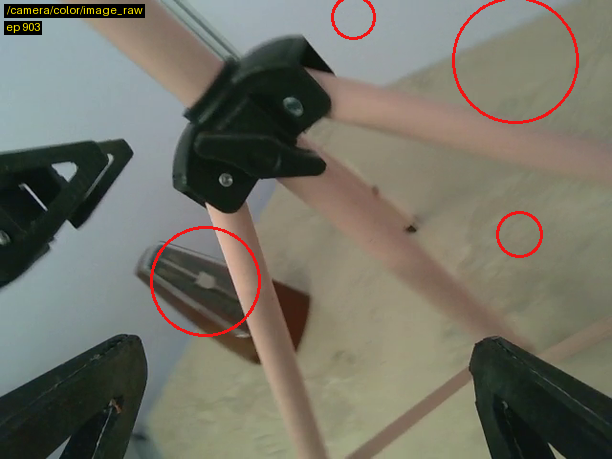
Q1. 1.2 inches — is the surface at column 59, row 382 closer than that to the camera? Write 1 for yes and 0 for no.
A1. 0

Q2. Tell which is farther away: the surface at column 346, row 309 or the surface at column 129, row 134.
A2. the surface at column 129, row 134

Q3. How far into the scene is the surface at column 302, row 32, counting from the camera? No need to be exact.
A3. 26 inches

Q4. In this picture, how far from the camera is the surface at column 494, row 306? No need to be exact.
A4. 12 inches

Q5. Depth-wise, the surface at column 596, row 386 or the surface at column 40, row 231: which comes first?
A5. the surface at column 40, row 231

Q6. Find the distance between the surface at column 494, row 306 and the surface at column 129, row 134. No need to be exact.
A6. 26 inches

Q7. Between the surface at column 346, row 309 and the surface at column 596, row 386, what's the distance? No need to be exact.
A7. 10 inches

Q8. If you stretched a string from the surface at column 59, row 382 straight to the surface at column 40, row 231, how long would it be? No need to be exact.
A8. 6 inches

